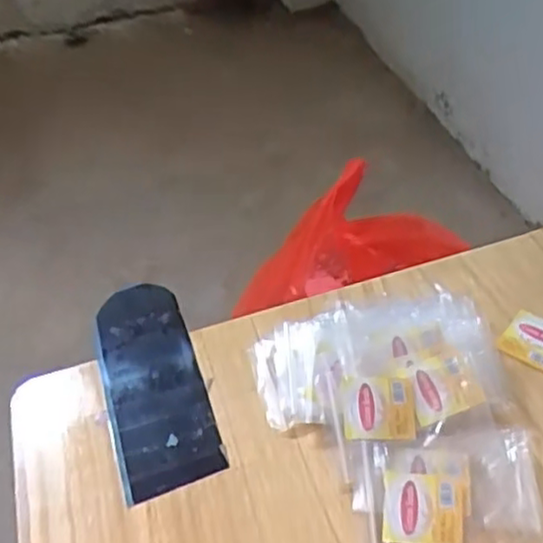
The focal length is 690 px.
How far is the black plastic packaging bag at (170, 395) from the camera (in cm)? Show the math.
Opposite edges: (120, 291), (179, 488)
True size: about 13.5 cm
Size in pixels = sqrt((179 - 120)^2 + (488 - 291)^2) = 206 px
Depth = focal length * true size / size in pixels = 690 * 13.5 / 206 = 45.2 cm
